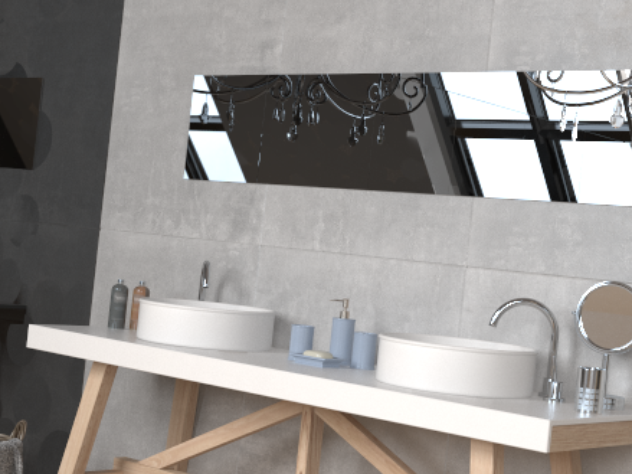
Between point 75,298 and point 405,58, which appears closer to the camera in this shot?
point 405,58

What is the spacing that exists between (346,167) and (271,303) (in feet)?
1.79

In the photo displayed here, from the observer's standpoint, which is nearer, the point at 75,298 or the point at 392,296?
the point at 392,296

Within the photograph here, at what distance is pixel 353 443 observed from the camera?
146 inches

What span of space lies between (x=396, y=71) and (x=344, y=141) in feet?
0.97

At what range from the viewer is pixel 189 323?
3.97 meters

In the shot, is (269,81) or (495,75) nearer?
(495,75)

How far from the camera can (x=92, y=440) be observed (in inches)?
166

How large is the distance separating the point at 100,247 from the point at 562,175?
205cm

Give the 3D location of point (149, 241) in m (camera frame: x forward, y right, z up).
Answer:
(4.78, -0.62, -0.02)

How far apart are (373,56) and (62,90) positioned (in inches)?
51.7

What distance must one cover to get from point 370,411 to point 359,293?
84 centimetres

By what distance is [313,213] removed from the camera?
13.9 feet

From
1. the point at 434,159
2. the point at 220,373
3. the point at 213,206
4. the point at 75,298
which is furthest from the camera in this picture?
the point at 75,298

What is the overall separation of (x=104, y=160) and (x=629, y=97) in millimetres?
2246

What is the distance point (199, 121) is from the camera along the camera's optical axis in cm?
464

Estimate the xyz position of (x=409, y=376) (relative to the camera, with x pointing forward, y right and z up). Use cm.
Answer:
(334, 25, -37)

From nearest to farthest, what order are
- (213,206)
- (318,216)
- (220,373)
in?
(220,373) < (318,216) < (213,206)

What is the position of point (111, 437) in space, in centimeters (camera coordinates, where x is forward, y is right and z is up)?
(484, -76, -75)

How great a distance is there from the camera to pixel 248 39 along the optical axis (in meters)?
4.52

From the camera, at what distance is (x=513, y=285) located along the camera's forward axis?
3.70m

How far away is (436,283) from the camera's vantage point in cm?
389

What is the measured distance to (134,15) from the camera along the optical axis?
4943mm
